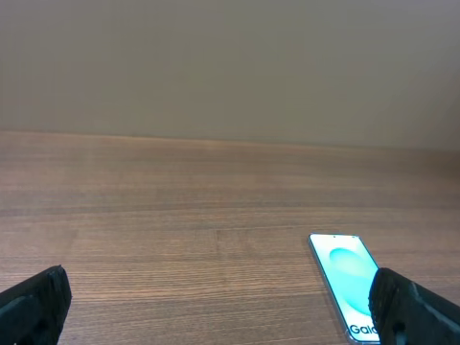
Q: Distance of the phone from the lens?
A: 36 cm
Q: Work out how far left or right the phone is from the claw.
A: right by 14 cm
